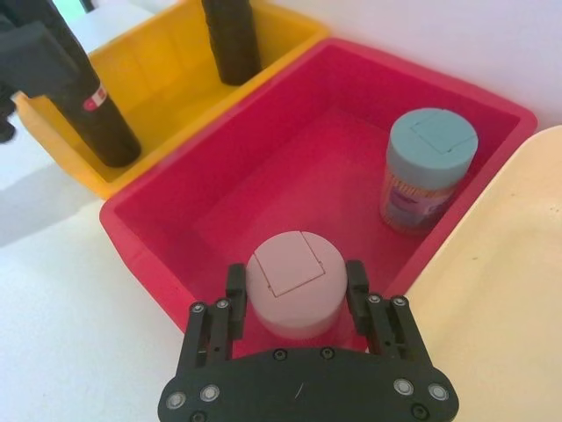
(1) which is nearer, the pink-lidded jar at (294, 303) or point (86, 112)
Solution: The pink-lidded jar at (294, 303).
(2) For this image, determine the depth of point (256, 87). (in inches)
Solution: 10.7 in.
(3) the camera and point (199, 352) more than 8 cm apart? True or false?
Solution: True.
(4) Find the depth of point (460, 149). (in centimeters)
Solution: 19.4 cm.
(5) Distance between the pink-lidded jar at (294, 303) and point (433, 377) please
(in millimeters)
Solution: 60 mm.
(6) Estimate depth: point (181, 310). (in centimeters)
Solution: 17.5 cm.
